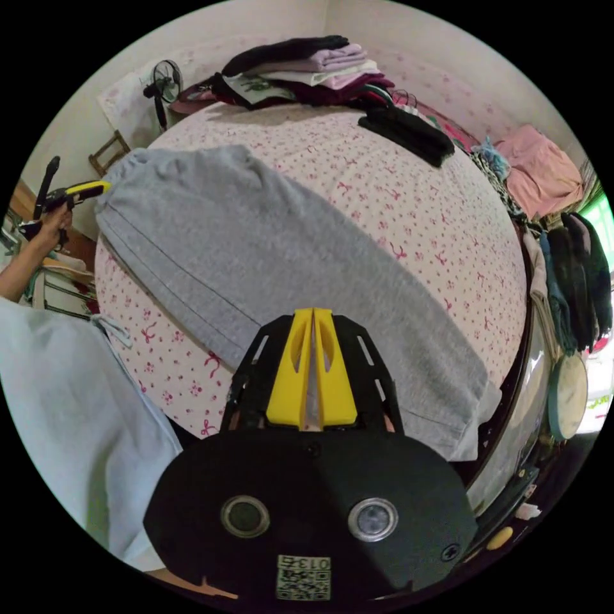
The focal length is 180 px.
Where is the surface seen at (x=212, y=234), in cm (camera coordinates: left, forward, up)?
(15.6, 25.2, 12.7)

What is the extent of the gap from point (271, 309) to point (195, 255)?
6.14 inches

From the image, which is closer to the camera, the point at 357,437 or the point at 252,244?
the point at 357,437

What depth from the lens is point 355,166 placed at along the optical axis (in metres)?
0.326

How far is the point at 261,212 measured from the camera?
0.826 feet

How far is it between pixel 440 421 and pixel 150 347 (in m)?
0.511

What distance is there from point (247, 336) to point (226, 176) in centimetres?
30.8

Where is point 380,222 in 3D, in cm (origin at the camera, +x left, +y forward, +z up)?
(-13.4, 29.5, 16.9)

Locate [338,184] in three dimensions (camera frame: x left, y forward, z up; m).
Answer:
(-0.062, 0.307, 0.260)

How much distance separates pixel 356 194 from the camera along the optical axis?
1.002 ft

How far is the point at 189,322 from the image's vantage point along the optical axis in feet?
0.725

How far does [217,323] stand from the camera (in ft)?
0.741

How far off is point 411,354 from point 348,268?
16.5 cm

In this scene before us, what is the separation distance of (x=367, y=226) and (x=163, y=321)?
0.385 m

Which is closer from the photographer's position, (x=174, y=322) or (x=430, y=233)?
(x=174, y=322)

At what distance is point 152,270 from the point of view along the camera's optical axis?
0.230 metres

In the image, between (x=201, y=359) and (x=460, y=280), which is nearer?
(x=201, y=359)

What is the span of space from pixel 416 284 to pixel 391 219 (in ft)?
0.450

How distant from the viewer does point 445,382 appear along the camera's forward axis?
23.9cm

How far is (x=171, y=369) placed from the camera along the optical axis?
0.223 metres

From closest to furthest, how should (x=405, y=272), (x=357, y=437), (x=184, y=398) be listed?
(x=357, y=437), (x=184, y=398), (x=405, y=272)

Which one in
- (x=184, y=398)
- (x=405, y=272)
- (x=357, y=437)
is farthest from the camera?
(x=405, y=272)

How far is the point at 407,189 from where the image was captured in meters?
0.325
